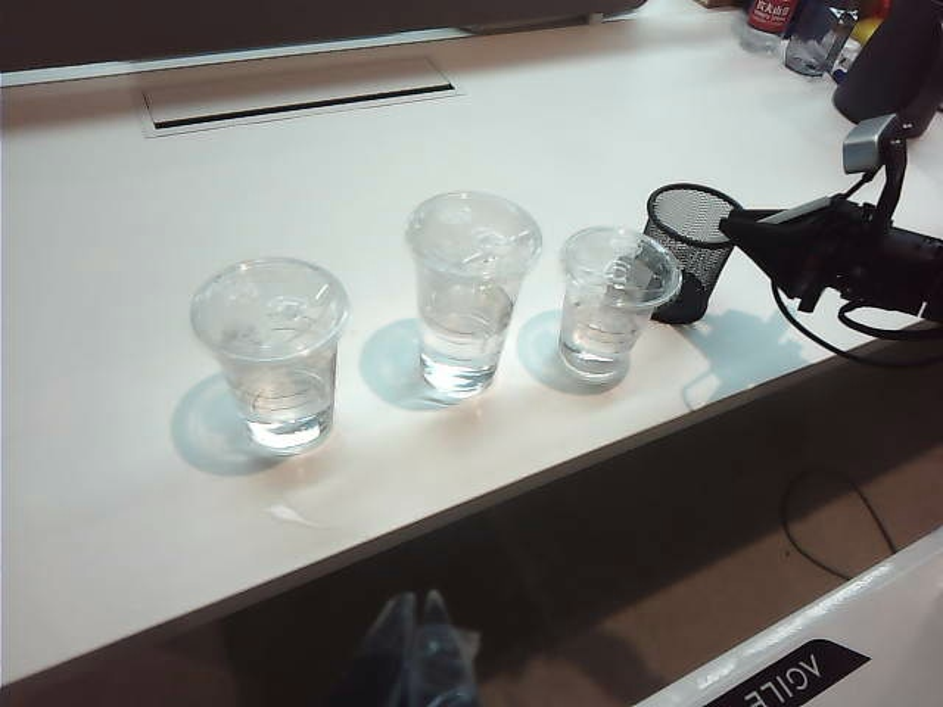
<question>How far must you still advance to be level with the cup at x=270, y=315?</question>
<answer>12.6 inches.</answer>
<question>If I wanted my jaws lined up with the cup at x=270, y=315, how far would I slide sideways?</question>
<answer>Left by 5.1 inches.</answer>
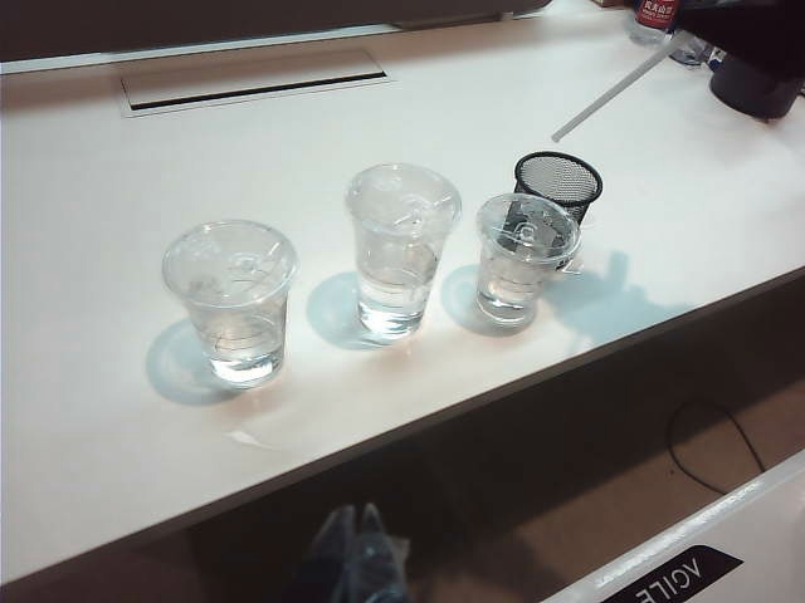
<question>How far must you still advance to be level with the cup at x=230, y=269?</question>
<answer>12.6 inches.</answer>
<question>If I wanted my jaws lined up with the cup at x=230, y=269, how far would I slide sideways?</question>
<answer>Left by 5.1 inches.</answer>
